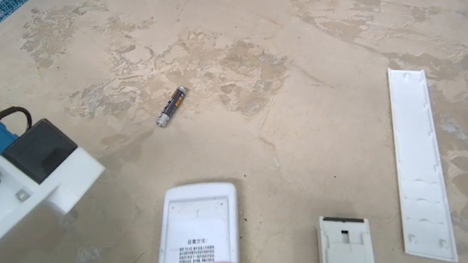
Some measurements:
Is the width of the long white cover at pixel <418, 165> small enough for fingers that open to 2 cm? No
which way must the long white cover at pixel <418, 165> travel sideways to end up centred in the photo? Left
